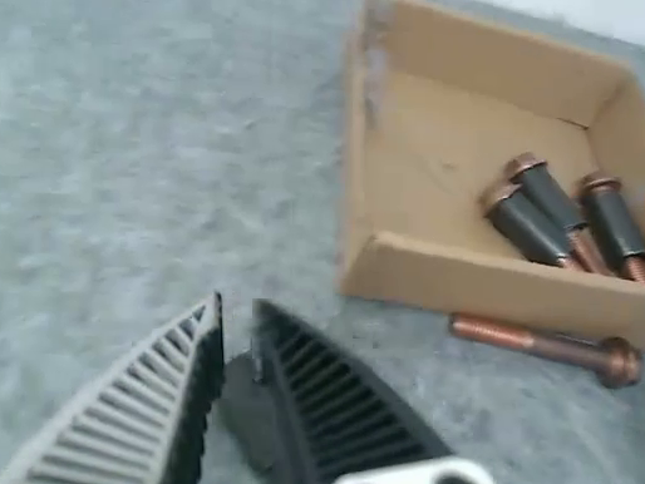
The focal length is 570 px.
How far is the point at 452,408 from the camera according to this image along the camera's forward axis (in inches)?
8.28

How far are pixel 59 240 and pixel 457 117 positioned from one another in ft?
0.711

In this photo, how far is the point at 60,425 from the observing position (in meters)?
0.086

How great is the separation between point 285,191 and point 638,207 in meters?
0.175

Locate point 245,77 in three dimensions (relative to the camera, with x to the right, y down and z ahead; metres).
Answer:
(-0.038, -0.081, 0.278)

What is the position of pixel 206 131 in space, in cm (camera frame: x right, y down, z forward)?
(-5.2, -5.0, 25.1)

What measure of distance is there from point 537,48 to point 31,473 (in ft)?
0.996

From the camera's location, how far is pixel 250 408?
17.4 cm

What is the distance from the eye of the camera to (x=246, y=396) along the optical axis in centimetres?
17.5

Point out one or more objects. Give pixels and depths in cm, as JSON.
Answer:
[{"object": "cardboard box", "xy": [479, 289], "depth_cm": 21.5}]

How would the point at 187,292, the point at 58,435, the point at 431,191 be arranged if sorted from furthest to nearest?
1. the point at 431,191
2. the point at 187,292
3. the point at 58,435

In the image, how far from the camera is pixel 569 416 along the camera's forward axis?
0.733 ft

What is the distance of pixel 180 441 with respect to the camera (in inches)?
3.45

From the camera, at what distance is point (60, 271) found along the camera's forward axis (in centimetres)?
19.1

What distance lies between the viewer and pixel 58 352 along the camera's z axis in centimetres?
17.7

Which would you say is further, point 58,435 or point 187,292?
point 187,292

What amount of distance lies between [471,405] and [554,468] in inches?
1.39
